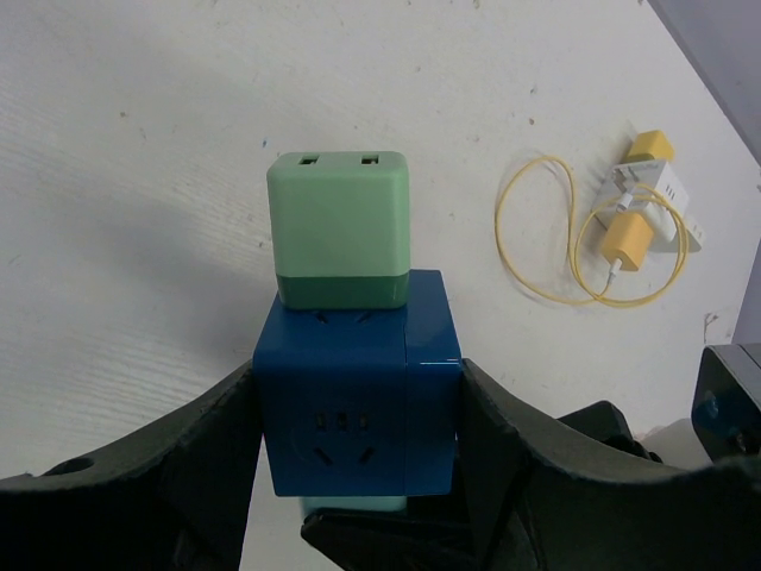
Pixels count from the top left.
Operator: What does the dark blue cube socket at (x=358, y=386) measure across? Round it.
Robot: ~2in.
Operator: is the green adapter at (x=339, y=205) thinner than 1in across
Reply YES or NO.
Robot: NO.
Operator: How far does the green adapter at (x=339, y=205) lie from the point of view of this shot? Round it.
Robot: ~5in.
